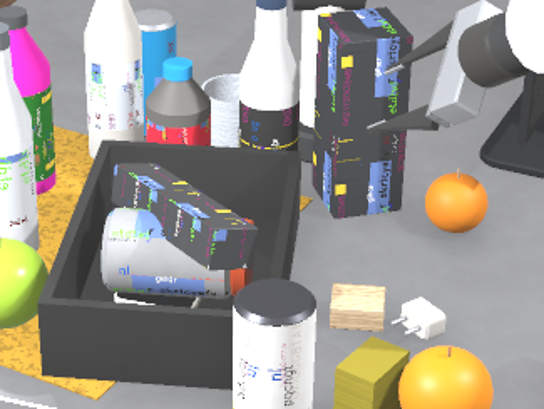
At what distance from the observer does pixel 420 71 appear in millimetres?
1934

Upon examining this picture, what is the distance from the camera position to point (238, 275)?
1434mm

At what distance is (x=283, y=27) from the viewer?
5.091ft

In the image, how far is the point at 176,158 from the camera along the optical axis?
5.222 feet

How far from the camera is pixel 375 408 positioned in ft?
4.29

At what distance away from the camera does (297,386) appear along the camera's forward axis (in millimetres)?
1282

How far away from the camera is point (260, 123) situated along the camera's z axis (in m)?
1.58

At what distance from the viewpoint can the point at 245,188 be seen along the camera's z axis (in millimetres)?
1601

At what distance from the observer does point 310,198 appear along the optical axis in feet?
5.43
